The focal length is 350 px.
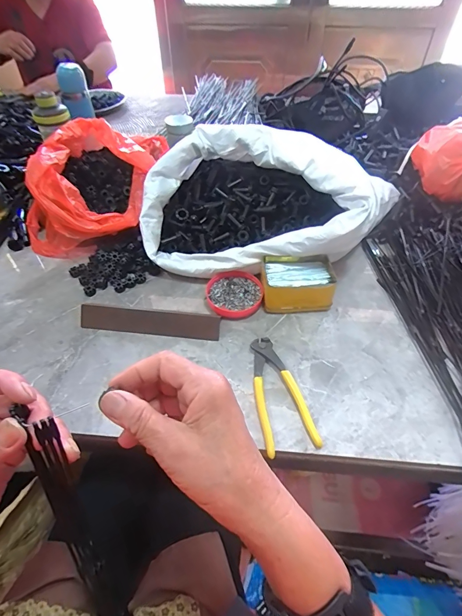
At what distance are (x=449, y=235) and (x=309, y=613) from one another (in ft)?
2.048

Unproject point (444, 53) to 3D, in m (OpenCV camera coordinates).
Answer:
(1.036, -1.233, 1.688)

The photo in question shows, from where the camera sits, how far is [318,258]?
578 mm

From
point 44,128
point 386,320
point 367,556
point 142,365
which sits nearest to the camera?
point 142,365

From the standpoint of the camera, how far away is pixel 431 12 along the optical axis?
65.22 inches

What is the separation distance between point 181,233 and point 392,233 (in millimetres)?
405

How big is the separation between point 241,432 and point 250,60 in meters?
2.041

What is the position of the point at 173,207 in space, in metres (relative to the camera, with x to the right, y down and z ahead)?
(-0.117, -0.204, 0.710)

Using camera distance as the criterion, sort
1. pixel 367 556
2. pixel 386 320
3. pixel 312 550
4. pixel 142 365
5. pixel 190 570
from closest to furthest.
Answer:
pixel 312 550, pixel 142 365, pixel 190 570, pixel 386 320, pixel 367 556

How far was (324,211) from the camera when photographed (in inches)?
22.90

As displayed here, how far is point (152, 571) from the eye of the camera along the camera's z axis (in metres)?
0.489

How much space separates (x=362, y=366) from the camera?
49.2 cm

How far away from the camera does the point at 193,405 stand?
0.231 metres

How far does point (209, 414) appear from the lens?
226 millimetres

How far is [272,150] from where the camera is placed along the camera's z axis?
59.7 centimetres

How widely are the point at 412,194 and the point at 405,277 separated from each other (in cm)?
21.5

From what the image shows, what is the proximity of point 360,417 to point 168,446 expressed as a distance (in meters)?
0.309

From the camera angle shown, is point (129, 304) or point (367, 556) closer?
point (129, 304)

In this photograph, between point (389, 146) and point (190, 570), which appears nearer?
point (190, 570)

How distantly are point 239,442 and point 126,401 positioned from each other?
0.267ft

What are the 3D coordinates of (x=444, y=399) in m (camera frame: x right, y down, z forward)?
(0.281, 0.121, 0.459)

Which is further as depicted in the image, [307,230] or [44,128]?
[44,128]

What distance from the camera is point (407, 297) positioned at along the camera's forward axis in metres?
0.568
